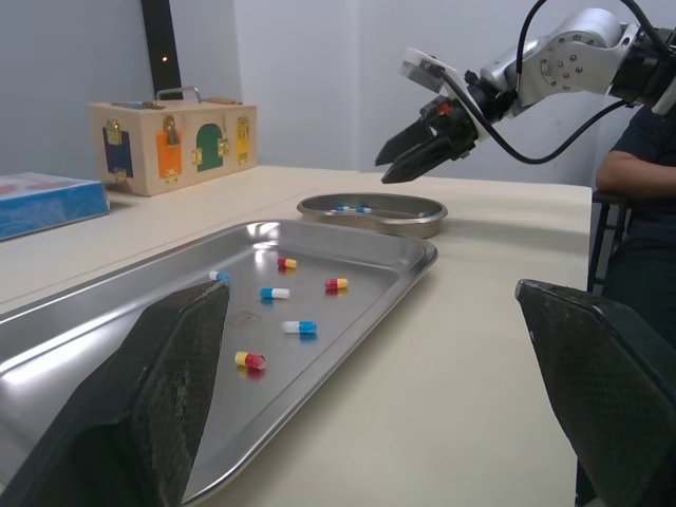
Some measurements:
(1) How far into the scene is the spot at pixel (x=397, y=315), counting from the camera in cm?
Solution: 28.6
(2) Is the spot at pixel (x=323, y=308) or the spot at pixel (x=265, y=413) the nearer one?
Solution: spot at pixel (x=265, y=413)
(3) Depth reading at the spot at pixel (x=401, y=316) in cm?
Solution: 28.5
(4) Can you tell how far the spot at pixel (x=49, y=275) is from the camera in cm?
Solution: 37.7
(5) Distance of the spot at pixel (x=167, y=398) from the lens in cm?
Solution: 6.5
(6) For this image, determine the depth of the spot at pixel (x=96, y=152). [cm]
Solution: 68.2
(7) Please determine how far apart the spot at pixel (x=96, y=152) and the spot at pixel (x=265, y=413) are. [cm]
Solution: 67.2
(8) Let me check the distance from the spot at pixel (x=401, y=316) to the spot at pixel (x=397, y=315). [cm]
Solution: 0.3
